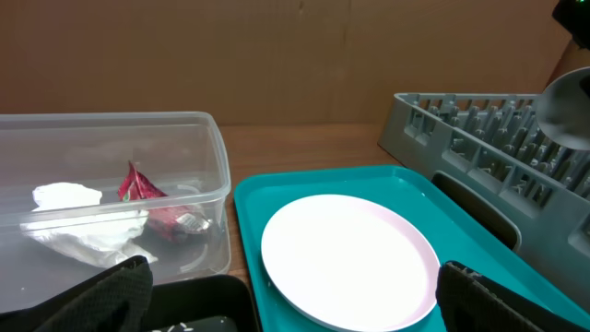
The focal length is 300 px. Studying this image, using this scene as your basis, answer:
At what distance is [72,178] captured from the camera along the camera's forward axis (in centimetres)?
36.3

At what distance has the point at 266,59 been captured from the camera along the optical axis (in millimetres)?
569

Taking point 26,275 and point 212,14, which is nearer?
point 26,275

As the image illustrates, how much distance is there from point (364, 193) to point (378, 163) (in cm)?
11.7

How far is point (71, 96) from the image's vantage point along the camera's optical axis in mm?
503

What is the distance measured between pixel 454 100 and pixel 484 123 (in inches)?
3.46

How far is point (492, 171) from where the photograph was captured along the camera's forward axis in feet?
1.32

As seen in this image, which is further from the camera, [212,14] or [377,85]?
[377,85]

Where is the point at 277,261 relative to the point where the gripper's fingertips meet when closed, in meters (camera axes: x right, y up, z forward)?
(-0.017, -0.061, 0.207)

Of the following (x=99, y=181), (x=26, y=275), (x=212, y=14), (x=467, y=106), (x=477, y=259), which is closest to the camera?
(x=26, y=275)

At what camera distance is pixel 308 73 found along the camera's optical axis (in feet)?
2.00

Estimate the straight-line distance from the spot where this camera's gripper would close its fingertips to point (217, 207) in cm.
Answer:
16.2

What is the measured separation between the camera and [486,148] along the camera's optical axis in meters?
0.40

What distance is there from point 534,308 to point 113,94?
2.003 ft

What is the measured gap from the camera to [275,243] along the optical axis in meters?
0.32

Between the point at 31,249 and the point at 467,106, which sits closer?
the point at 31,249

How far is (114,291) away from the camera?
7.6 centimetres

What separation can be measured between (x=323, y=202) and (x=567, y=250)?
268 millimetres

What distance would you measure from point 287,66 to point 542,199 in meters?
0.46

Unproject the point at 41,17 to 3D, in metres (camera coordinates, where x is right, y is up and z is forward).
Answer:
(-0.378, 0.222, 0.442)

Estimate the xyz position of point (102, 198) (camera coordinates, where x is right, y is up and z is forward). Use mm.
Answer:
(-234, -38, 360)

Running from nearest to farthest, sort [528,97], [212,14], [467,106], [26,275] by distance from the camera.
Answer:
[26,275]
[212,14]
[467,106]
[528,97]

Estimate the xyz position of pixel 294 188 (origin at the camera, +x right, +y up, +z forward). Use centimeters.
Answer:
(-0.2, -3.1, 43.6)

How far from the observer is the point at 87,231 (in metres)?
0.27

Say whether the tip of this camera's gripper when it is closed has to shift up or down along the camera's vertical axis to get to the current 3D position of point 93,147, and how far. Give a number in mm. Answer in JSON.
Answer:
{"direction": "up", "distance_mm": 58}

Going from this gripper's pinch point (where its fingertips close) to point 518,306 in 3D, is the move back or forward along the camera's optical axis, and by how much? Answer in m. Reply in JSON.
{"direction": "back", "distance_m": 0.031}

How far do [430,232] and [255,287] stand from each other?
0.779 ft
